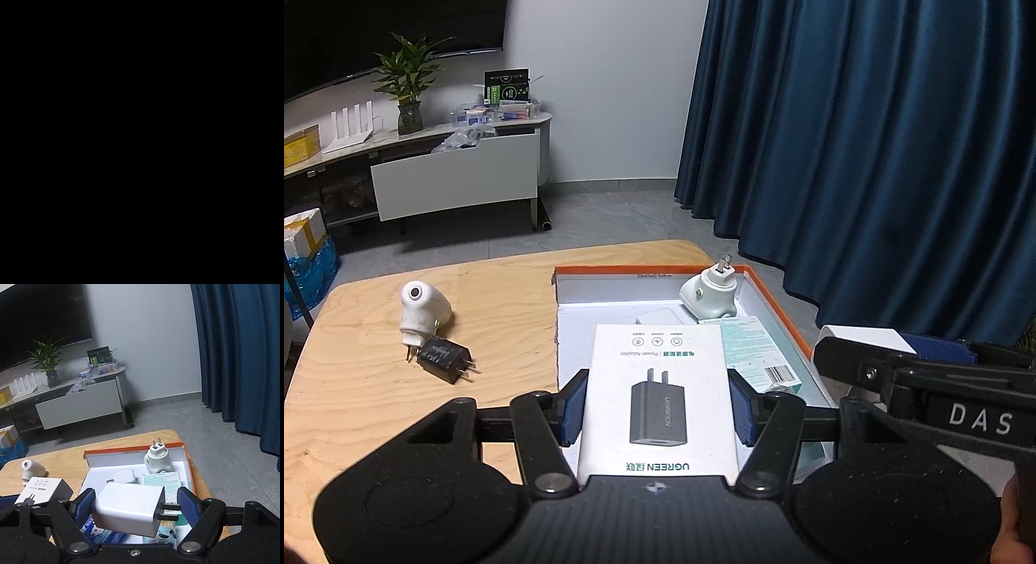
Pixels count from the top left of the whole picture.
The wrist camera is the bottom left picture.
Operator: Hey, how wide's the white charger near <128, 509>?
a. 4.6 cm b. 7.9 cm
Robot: a
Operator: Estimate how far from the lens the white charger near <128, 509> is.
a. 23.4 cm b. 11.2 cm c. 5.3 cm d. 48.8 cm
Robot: b
